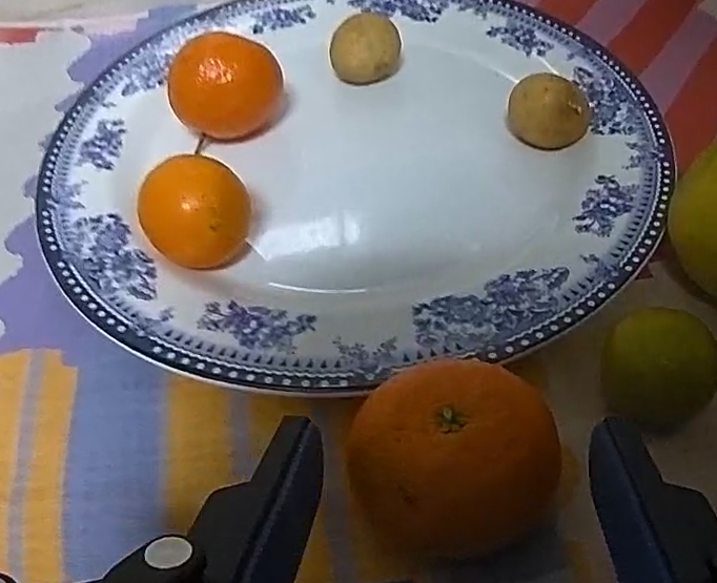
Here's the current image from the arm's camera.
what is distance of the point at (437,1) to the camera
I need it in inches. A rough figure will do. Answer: Seen from the camera, the point at (437,1) lies at a depth of 11 in.
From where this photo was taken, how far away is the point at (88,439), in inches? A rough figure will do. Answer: Seen from the camera, the point at (88,439) lies at a depth of 6 in.
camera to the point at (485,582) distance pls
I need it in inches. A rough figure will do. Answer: The camera is separated from the point at (485,582) by 5 in.
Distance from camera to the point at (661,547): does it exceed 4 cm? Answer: Yes.
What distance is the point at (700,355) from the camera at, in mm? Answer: From the viewpoint of this photo, the point at (700,355) is 132 mm away.
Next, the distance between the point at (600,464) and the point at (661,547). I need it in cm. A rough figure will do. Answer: The 3D distance between the point at (600,464) and the point at (661,547) comes to 3 cm.
